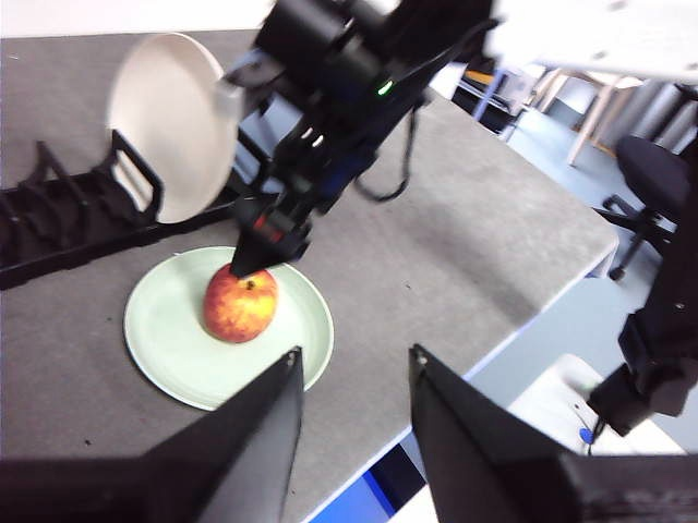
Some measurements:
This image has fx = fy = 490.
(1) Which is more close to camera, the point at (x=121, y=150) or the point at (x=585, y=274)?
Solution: point at (x=121, y=150)
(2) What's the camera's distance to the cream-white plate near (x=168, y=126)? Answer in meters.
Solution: 0.566
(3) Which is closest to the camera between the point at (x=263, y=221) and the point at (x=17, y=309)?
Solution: point at (x=263, y=221)
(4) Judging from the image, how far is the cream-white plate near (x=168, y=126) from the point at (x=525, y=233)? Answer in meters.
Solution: 0.567
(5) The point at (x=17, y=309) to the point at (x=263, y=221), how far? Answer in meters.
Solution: 0.259
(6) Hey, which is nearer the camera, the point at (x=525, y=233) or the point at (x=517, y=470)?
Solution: point at (x=517, y=470)
